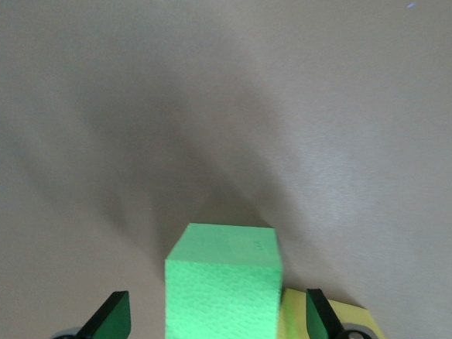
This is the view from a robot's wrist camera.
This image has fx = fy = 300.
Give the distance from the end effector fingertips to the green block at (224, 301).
~0.7 centimeters.
